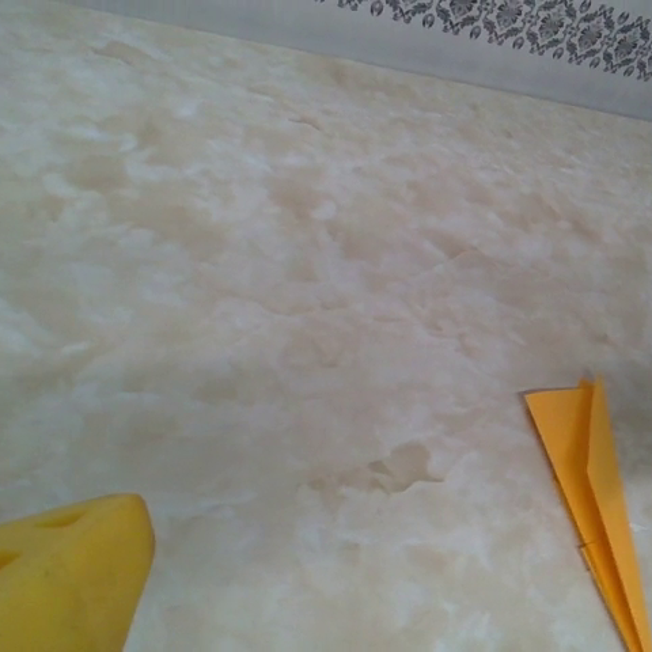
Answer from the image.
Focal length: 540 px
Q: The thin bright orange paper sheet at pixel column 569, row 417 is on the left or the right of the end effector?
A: right
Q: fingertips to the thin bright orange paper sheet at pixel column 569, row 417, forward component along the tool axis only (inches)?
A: approximately 9.4 in
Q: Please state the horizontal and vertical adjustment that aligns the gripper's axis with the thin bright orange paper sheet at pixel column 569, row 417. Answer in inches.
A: right: 4.5 in / down: 5.7 in
